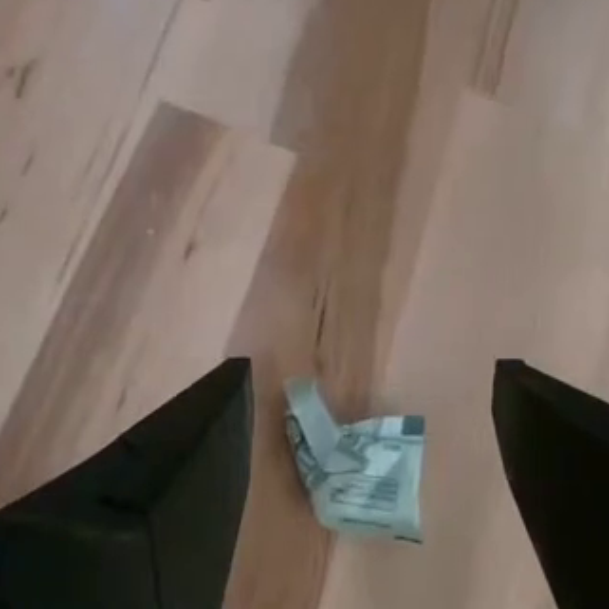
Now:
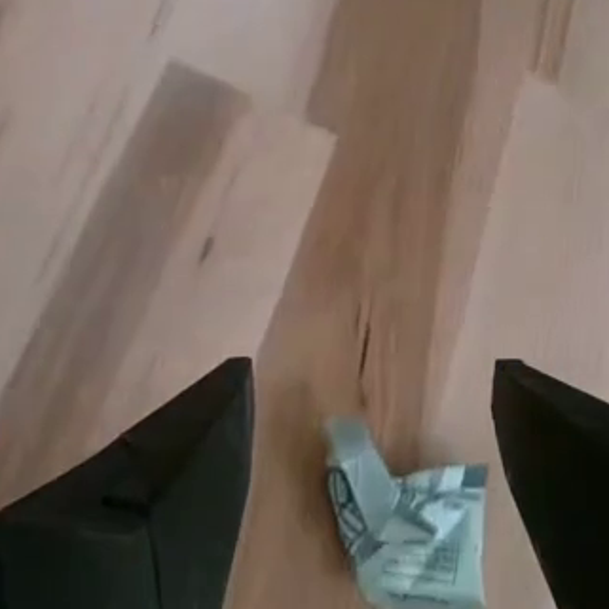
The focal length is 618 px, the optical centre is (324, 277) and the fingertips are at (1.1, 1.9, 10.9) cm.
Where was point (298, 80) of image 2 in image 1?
[265, 110]
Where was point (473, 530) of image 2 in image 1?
[411, 468]
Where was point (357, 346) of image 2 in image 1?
[314, 322]
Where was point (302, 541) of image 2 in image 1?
[269, 476]
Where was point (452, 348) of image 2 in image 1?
[397, 321]
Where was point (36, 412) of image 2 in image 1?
[56, 382]
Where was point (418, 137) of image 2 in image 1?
[367, 150]
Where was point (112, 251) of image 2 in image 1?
[115, 254]
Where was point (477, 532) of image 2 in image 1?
[415, 470]
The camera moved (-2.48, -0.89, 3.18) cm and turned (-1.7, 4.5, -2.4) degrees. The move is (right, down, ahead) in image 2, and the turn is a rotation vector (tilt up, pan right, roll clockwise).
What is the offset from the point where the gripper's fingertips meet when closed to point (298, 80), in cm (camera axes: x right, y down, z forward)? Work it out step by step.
Match in image 1: (265, 110)
Lens distortion: small
With the camera's turn undone = (265, 110) rotated by (1.7, -4.5, 2.4) degrees = (222, 85)
Disparity in x = 222 - 298 = -76 px
Pixels from centre = 222 - 324 = -102 px
Depth = (focal length * move right - pixels from centre * move ahead) / disparity = (618 * (-2.48) - (-102) * 3.18) / (-76) = (-1532.64 - (-324.36)) / (-76) = -1208.28 / (-76) = 15.9 cm
Right of the camera = (x - centre x) * depth / focal length = (298 - 324) * 15.9 / 618 = -0.7 cm
Down from the camera = (y - centre y) * depth / focal length = (80 - 277) * 15.9 / 618 = -5.1 cm
Offset = (right, down, depth) - fingertips = (-0.7, -5.1, 15.9) - (1.1, 1.9, 10.9) = (-1.8, -7.0, 5.0) cm
Between the fingers? no
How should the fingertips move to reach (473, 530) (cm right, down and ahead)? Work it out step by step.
Match in image 1: (411, 468)
Lens distortion: small
With the camera's turn undone = (411, 468) rotated by (1.7, -4.5, 2.4) degrees = (354, 449)
Disparity in x = 354 - 473 = -119 px
Pixels from centre = 354 - 324 = 30 px
Depth = (focal length * move right - pixels from centre * move ahead) / disparity = (618 * (-2.48) - 30 * 3.18) / (-119) = (-1532.64 - 95.4) / (-119) = -1628.04 / (-119) = 13.7 cm
Right of the camera = (x - centre x) * depth / focal length = (473 - 324) * 13.7 / 618 = 3.3 cm
Down from the camera = (y - centre y) * depth / focal length = (530 - 277) * 13.7 / 618 = 5.6 cm
Offset = (right, down, depth) - fingertips = (3.3, 5.6, 13.7) - (1.1, 1.9, 10.9) = (2.2, 3.7, 2.8) cm
Between the fingers? no
